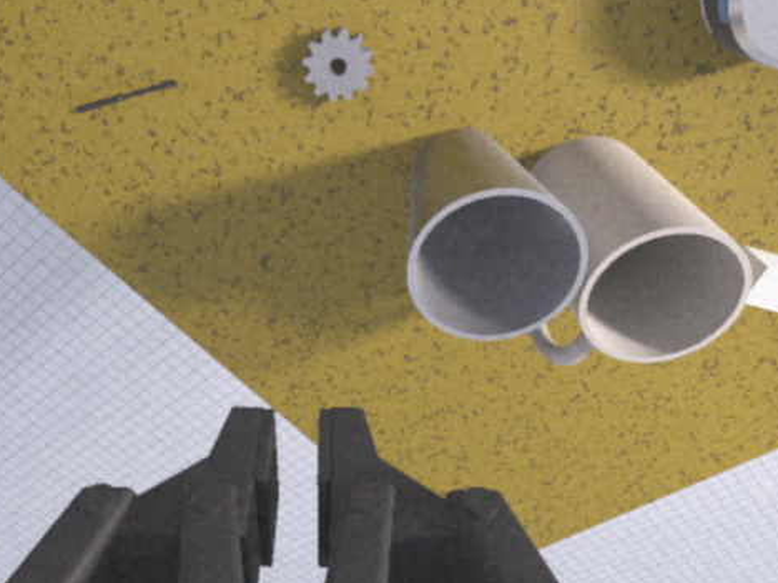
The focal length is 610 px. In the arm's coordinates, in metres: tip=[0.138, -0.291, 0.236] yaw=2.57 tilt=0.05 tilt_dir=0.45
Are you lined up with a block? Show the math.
Block: at (772, 279)
Spot straight below the gripper: (333, 81)
Gap right in the picture ≈ 0.262 m
Gap up in the picture ≈ -0.111 m
Picture right, in the arm's axes = (cos(yaw), sin(yaw)) = (cos(2.57), sin(2.57)) = (-0.841, 0.541)
Picture up, in the arm's axes = (-sin(yaw), cos(yaw)) = (-0.541, -0.841)
Move = gap right · picture right + gap up · picture up = 0.262 · (-0.841, 0.541) + (-0.111) · (-0.541, -0.841) = (-0.160, 0.235) m
Goal = tip + move = (0.138, -0.291) + (-0.160, 0.235) = (-0.022, -0.056) m
Distance to move = √((-0.160)² + 0.235²) = 0.284 m
Lined up (within 0.02 m)? 0.284 ≥ 0.02, so no
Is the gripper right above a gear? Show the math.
Gear: at (331, 52)
Spot straight below the gripper: (333, 81)
Gap right in the picture ≈ -0.001 m
Gap up in the picture ≈ 0.015 m
Picture right, in the arm's axes = (cos(yaw), sin(yaw)) = (cos(2.57), sin(2.57)) = (-0.841, 0.541)
Picture up, in the arm's axes = (-sin(yaw), cos(yaw)) = (-0.541, -0.841)
Move = gap right · picture right + gap up · picture up = -0.001 · (-0.841, 0.541) + 0.015 · (-0.541, -0.841) = (-0.007, -0.013) m
Goal = tip + move = (0.138, -0.291) + (-0.007, -0.013) = (0.131, -0.304) m
Distance to move = √((-0.007)² + (-0.013)²) = 0.015 m
Lined up (within 0.02 m)? 0.015 < 0.02, so yes
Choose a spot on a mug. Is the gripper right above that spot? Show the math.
Mug: at (650, 279)
Spot straight below the gripper: (333, 81)
Gap right in the picture ≈ 0.172 m
Gap up in the picture ≈ -0.092 m
Picture right, in the arm's axes = (cos(yaw), sin(yaw)) = (cos(2.57), sin(2.57)) = (-0.841, 0.541)
Picture up, in the arm's axes = (-sin(yaw), cos(yaw)) = (-0.541, -0.841)
Move = gap right · picture right + gap up · picture up = 0.172 · (-0.841, 0.541) + (-0.092) · (-0.541, -0.841) = (-0.095, 0.170) m
Goal = tip + move = (0.138, -0.291) + (-0.095, 0.170) = (0.043, -0.121) m
Distance to move = √((-0.095)² + 0.170²) = 0.195 m
Lined up (within 0.02 m)? 0.195 ≥ 0.02, so no
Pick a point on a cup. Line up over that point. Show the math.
Cup: at (487, 241)
Spot straight below the gripper: (333, 81)
Gap right in the picture ≈ 0.087 m
Gap up in the picture ≈ -0.080 m
Picture right, in the arm's axes = (cos(yaw), sin(yaw)) = (cos(2.57), sin(2.57)) = (-0.841, 0.541)
Picture up, in the arm's axes = (-sin(yaw), cos(yaw)) = (-0.541, -0.841)
Move = gap right · picture right + gap up · picture up = 0.087 · (-0.841, 0.541) + (-0.080) · (-0.541, -0.841) = (-0.030, 0.114) m
Goal = tip + move = (0.138, -0.291) + (-0.030, 0.114) = (0.108, -0.177) m
Distance to move = √((-0.030)² + 0.114²) = 0.118 m
Lined up before the move (within 0.02 m)? 0.118 ≥ 0.02, so no
